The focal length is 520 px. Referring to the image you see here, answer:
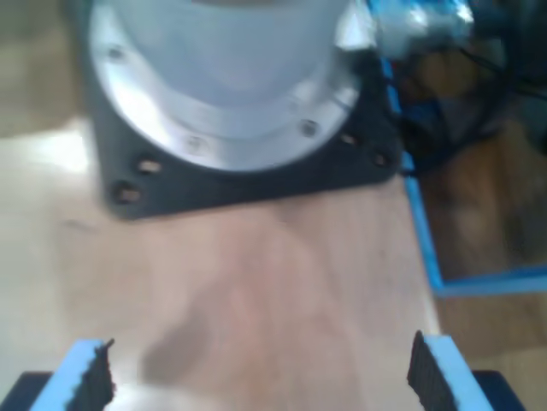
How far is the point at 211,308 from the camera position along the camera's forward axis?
0.814 feet

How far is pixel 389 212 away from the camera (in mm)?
260

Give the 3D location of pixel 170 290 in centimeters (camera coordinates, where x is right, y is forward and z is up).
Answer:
(-4.9, 24.8, -3.8)

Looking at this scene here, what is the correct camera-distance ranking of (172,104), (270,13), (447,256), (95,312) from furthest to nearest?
(447,256) > (95,312) > (172,104) > (270,13)

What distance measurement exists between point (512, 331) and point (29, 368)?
98.4cm

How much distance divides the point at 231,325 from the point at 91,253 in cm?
7.4

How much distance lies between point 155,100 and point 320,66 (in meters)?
0.106

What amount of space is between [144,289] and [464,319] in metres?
0.898

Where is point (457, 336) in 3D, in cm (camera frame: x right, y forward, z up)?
(35.3, 101.1, -24.3)

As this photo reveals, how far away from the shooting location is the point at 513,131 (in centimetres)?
106.9

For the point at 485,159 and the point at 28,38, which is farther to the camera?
the point at 485,159

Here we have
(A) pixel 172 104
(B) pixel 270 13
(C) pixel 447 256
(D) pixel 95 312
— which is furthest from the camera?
(C) pixel 447 256

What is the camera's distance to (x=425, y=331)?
0.832 ft

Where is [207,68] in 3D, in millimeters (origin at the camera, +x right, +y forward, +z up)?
(-20, 158, 42)

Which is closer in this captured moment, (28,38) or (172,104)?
(172,104)

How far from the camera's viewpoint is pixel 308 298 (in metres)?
0.252

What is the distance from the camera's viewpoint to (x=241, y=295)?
0.820 feet

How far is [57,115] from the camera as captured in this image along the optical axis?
0.832 feet

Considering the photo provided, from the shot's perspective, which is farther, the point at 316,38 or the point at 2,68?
the point at 2,68

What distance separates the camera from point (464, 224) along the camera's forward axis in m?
1.040

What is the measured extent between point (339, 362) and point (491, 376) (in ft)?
0.452

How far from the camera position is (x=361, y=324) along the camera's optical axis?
252 millimetres

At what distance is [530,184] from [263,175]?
97.6cm
